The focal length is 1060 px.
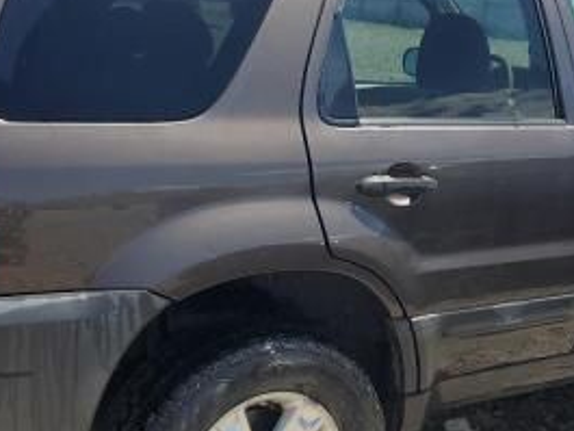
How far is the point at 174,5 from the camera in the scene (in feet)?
8.78

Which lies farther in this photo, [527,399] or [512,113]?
[527,399]

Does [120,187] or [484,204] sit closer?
[120,187]

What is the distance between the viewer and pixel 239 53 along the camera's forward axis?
2.73m

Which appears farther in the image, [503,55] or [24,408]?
[503,55]

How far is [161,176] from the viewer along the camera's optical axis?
256cm

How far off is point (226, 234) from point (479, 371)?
107 centimetres

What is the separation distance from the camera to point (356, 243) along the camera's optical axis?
2827 millimetres

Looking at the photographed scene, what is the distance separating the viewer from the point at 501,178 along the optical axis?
10.2 feet

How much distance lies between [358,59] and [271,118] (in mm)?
371

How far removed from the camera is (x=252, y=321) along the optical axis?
2.87m

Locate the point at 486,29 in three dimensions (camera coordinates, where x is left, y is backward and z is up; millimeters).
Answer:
(-618, -3249, 577)

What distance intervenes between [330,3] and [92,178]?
2.78ft

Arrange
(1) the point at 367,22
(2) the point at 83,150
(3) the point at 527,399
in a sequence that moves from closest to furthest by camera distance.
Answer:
(2) the point at 83,150 < (1) the point at 367,22 < (3) the point at 527,399

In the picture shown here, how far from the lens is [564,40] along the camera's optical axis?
3.34 metres

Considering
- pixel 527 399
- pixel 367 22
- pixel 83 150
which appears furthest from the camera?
pixel 527 399

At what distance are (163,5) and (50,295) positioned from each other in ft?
2.52

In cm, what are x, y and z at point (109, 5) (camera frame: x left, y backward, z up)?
(43, -258, 51)

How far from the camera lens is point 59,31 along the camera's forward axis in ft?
8.30

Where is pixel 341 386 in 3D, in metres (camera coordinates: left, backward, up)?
(-0.15, -2.88, -0.47)

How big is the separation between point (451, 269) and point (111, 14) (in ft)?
3.93

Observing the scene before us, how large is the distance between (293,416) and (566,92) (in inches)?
53.7

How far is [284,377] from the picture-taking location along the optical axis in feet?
9.10
